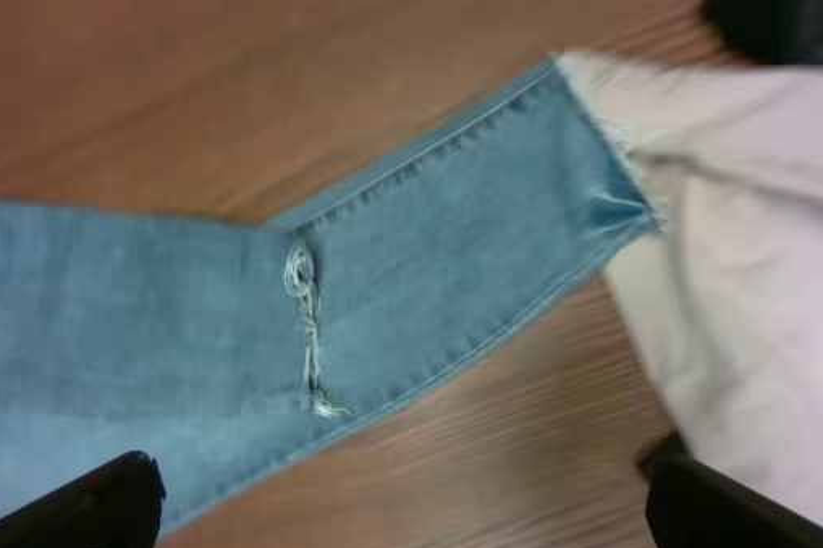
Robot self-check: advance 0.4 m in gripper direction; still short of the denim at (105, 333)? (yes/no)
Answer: no
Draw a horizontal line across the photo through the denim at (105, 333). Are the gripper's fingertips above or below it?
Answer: below
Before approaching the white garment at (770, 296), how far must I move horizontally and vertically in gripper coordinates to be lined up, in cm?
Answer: right: 20.8 cm / down: 5.6 cm
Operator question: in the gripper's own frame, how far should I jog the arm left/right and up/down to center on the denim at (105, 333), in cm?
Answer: left: 23.7 cm / down: 13.1 cm
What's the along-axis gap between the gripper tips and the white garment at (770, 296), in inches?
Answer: 7.8 in
